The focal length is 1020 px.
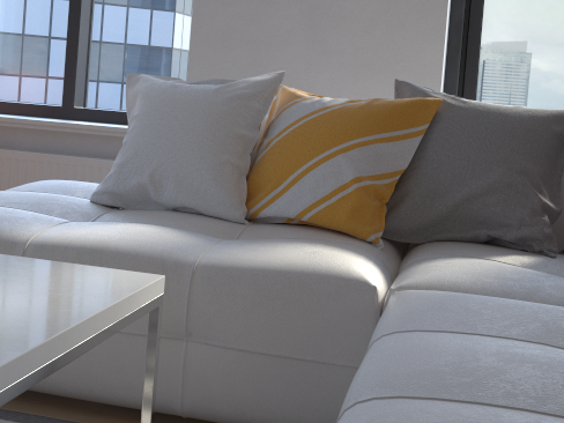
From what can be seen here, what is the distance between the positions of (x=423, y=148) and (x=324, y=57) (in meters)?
1.24

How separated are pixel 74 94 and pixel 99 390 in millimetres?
2463

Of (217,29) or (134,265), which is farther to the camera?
(217,29)

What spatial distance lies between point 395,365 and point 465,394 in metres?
0.15

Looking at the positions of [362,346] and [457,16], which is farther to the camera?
[457,16]

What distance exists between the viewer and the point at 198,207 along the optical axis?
9.46 feet

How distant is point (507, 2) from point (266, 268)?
2.47m

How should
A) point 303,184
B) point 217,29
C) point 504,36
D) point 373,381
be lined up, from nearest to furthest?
point 373,381
point 303,184
point 217,29
point 504,36

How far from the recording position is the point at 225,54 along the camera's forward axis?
4087 mm

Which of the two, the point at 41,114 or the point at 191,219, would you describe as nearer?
the point at 191,219

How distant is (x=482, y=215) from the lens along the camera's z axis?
280 cm

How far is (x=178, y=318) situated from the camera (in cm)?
230

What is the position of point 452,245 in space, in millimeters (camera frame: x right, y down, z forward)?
(437, 85, 2739)

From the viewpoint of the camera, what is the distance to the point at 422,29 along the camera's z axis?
3943mm

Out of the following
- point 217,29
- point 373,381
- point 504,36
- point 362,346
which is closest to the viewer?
point 373,381

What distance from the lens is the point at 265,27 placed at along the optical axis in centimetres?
405

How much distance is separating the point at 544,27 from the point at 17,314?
3.31 m

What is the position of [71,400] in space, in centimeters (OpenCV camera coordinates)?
(-52, 47, 255)

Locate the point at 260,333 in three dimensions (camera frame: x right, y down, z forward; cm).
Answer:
(-5, 26, 226)

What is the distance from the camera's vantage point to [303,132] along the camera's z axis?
2.89 metres

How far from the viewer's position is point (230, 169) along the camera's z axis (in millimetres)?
2892

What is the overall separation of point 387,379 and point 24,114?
3.49 meters

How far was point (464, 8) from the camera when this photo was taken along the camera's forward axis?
13.9 ft
